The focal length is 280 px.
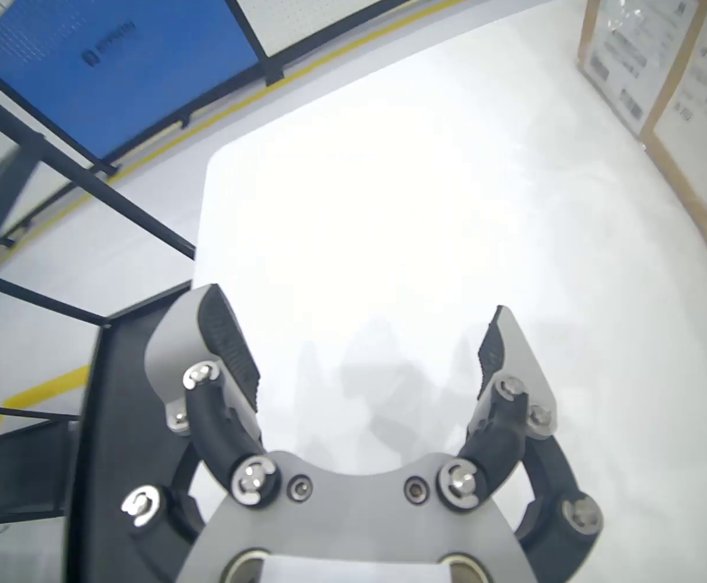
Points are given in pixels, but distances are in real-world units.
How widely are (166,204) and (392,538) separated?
1971 mm

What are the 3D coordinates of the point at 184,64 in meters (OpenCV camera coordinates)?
(-1.095, -1.470, 1.723)

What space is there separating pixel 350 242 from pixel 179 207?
1650 millimetres

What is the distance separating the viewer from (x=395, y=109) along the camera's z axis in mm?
306

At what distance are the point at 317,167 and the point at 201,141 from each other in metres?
1.970

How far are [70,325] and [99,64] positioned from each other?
1.603m

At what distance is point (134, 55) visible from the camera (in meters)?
1.606

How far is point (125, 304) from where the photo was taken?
4.237ft

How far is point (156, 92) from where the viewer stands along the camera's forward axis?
5.936 feet

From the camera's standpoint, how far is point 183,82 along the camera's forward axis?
1.803 meters

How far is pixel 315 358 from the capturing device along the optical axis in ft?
0.702

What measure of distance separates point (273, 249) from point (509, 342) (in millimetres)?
234

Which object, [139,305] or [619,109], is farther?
[139,305]

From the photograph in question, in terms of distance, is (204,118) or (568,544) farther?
(204,118)

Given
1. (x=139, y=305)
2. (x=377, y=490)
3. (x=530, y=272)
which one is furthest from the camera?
(x=139, y=305)

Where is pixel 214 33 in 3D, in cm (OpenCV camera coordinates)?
(-85.7, -158.6, 162.5)

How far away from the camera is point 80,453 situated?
1.673 ft

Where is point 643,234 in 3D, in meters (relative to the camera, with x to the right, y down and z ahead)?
(0.192, -0.038, 0.171)

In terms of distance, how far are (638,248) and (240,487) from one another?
24.7 centimetres

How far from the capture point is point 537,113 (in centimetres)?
24.1

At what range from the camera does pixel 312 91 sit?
5.300ft

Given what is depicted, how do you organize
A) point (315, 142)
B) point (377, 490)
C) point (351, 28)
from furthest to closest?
1. point (351, 28)
2. point (315, 142)
3. point (377, 490)

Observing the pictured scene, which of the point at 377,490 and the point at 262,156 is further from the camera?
the point at 262,156
